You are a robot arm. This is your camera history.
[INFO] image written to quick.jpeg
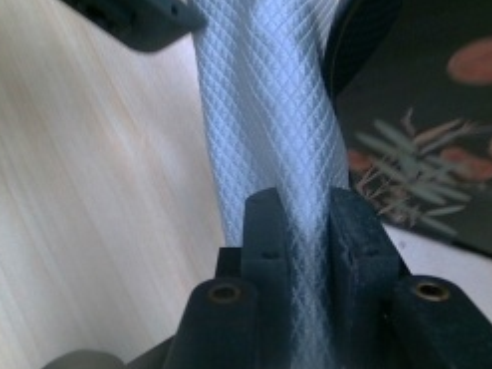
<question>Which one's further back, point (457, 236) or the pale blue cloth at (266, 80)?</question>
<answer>point (457, 236)</answer>
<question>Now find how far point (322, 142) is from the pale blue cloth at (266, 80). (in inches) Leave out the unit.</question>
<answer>0.8</answer>
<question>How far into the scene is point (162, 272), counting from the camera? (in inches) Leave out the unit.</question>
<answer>7.9</answer>
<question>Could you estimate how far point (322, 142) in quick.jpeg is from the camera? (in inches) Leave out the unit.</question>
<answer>3.5</answer>
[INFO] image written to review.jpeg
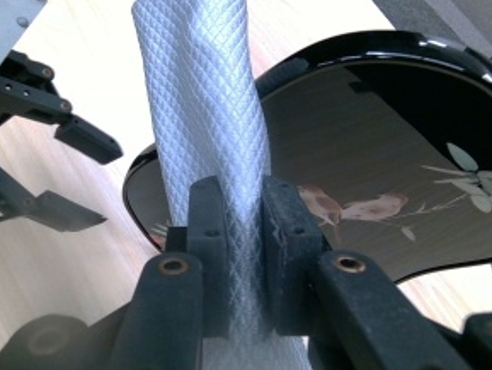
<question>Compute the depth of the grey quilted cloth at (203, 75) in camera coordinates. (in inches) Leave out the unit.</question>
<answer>3.8</answer>
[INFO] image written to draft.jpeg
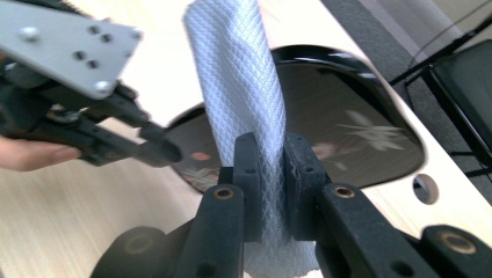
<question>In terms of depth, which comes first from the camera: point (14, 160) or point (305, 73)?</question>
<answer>point (305, 73)</answer>
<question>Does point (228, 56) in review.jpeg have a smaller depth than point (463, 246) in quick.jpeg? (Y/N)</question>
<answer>Y</answer>
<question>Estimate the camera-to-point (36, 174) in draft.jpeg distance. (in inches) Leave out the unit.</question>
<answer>11.7</answer>
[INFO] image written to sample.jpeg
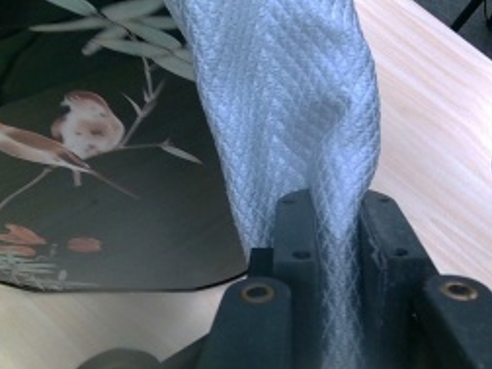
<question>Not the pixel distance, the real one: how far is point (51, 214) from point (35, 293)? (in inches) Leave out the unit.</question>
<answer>4.9</answer>
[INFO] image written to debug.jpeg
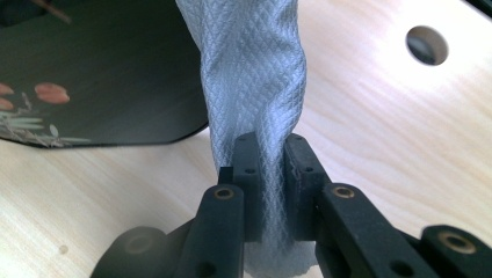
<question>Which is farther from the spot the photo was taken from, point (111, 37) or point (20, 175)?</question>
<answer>point (20, 175)</answer>
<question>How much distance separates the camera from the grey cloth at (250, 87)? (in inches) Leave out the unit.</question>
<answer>3.9</answer>
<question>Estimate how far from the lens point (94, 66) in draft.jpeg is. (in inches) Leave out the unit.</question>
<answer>5.8</answer>
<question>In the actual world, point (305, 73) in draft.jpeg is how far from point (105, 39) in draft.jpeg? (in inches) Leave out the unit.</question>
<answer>4.8</answer>
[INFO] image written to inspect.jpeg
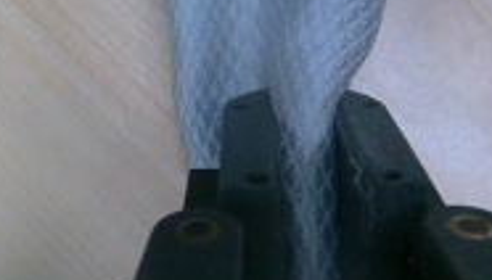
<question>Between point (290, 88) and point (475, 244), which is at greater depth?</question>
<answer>point (290, 88)</answer>
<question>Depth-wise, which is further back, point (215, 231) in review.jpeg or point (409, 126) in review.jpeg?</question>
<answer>point (409, 126) in review.jpeg</answer>
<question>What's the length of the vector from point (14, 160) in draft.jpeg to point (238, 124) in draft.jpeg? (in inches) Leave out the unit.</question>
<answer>6.1</answer>
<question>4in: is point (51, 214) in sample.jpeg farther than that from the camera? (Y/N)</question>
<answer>Y</answer>
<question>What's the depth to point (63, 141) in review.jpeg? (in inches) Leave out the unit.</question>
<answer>8.9</answer>
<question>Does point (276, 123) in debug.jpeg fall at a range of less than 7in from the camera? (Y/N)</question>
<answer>Y</answer>
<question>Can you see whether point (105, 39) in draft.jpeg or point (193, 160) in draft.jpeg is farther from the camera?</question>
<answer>point (193, 160) in draft.jpeg</answer>
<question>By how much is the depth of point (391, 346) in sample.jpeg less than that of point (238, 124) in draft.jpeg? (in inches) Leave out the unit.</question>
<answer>1.1</answer>
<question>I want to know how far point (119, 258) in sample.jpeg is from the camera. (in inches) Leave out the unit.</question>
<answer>9.5</answer>
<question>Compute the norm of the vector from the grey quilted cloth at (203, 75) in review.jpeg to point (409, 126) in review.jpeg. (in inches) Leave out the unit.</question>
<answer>3.4</answer>
